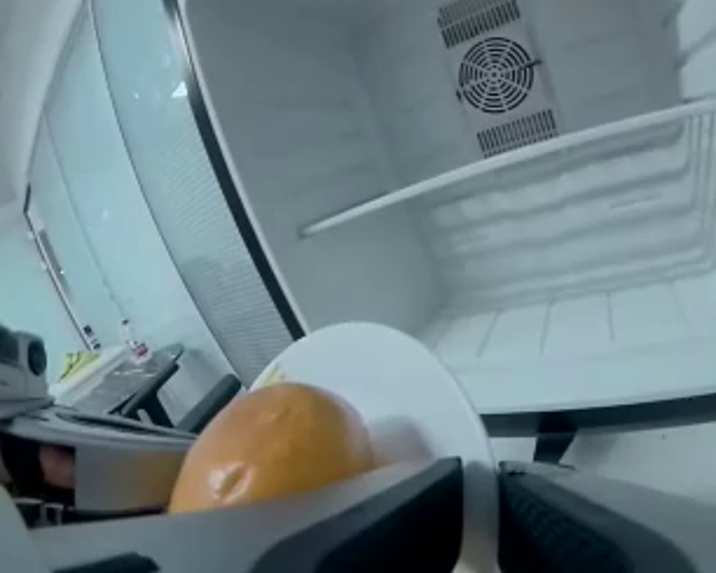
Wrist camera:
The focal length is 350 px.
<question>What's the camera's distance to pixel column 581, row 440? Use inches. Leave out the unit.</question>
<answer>8.8</answer>
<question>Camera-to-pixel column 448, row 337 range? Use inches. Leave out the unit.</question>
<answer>14.7</answer>
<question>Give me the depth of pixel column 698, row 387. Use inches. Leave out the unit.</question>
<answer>6.0</answer>
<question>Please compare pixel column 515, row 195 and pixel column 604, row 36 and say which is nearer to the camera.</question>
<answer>pixel column 604, row 36</answer>
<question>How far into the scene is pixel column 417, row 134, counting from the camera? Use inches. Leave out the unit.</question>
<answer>15.7</answer>
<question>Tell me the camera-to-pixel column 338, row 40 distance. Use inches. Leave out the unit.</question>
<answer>15.6</answer>
